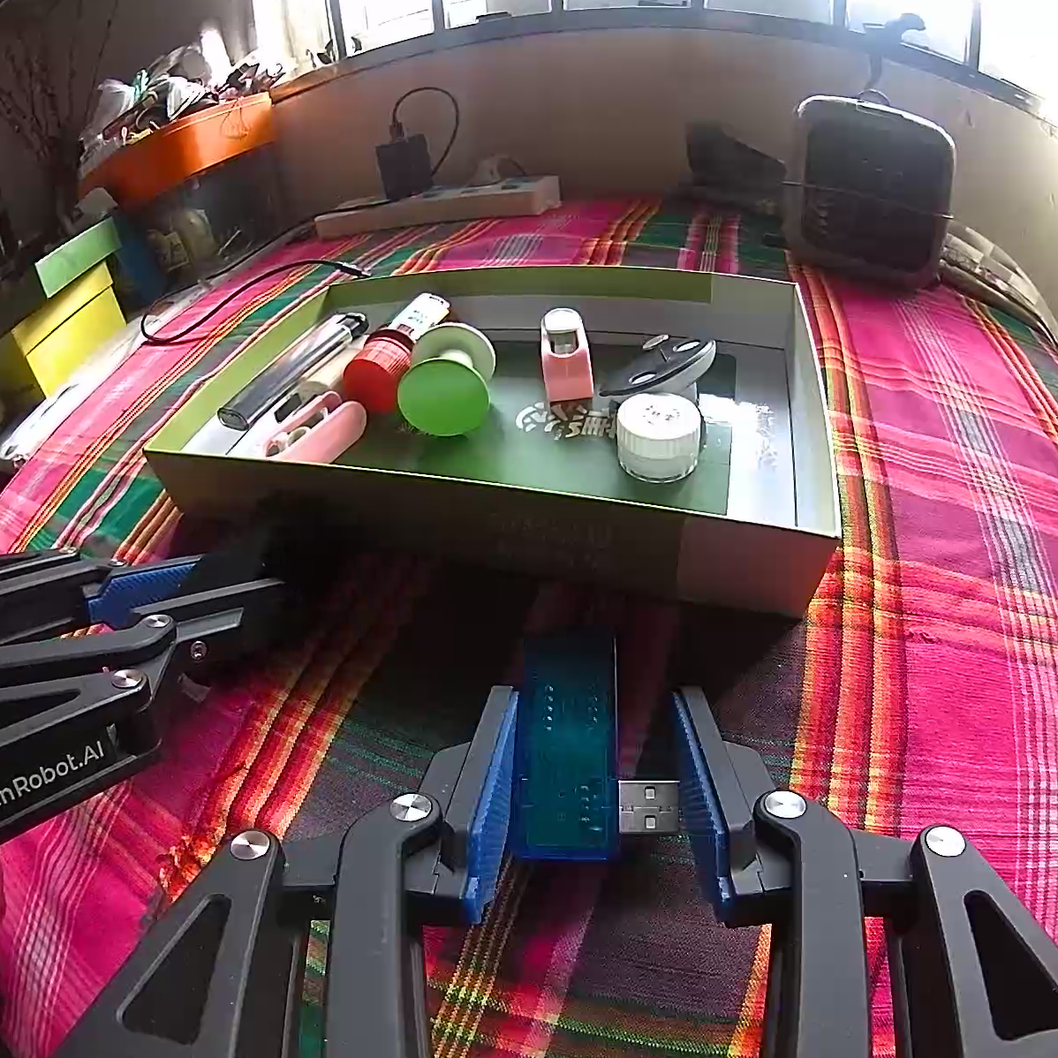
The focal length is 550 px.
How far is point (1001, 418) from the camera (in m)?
0.21
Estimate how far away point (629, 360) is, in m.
0.22
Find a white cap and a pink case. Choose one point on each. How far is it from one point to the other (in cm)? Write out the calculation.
White cap: pixel (660, 426), depth: about 16.6 cm
Pink case: pixel (330, 422), depth: about 18.4 cm
Offset across the image: about 12.0 cm
Depth offset = 18.4 - 16.6 = 1.8 cm
Total distance = sqrt(offset across the image^2 + depth offset^2) = sqrt(12.0^2 + 1.8^2) = 12.1 cm
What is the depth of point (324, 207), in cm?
53.0
